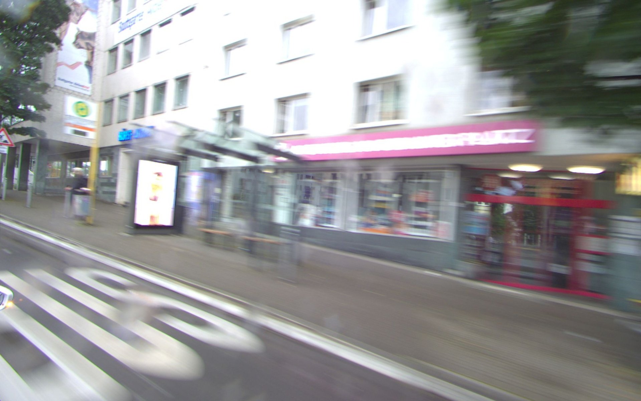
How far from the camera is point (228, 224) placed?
13445mm

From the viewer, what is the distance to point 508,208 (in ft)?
41.8

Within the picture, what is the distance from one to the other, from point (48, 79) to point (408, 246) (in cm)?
2199

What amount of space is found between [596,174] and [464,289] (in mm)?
5457

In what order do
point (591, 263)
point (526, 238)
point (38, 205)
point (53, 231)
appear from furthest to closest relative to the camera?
point (526, 238) → point (38, 205) → point (591, 263) → point (53, 231)

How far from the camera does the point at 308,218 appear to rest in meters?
12.0

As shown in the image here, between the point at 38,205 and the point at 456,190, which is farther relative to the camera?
the point at 38,205

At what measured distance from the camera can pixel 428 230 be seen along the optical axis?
32.1ft

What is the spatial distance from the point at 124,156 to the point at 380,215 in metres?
16.3

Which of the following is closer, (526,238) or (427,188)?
(427,188)

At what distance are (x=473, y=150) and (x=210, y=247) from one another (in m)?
6.85

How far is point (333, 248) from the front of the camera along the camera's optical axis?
10816 millimetres

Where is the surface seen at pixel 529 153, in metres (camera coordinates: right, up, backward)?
(4.69, 1.21, -7.43)

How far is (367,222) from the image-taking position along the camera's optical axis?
10639 mm

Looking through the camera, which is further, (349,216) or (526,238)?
(526,238)

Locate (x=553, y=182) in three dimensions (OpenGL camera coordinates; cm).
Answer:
(620, 70, -883)

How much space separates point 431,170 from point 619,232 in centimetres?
431

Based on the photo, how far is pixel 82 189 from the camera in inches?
369

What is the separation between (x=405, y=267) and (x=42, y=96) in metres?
21.9

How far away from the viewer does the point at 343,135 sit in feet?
33.4

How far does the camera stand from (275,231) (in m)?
12.7

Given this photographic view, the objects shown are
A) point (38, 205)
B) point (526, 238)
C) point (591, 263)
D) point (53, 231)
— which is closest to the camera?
point (53, 231)

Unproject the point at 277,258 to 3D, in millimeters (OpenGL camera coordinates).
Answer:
(-1009, -1075, -7472)
